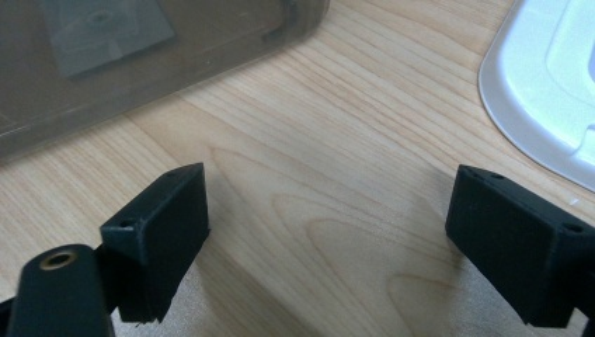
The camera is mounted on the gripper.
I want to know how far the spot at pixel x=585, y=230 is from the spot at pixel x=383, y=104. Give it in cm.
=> About 7.9 cm
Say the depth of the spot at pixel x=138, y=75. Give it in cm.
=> About 13.2 cm
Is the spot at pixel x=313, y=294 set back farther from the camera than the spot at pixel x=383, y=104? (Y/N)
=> N
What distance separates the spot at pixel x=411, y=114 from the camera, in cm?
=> About 12.2 cm
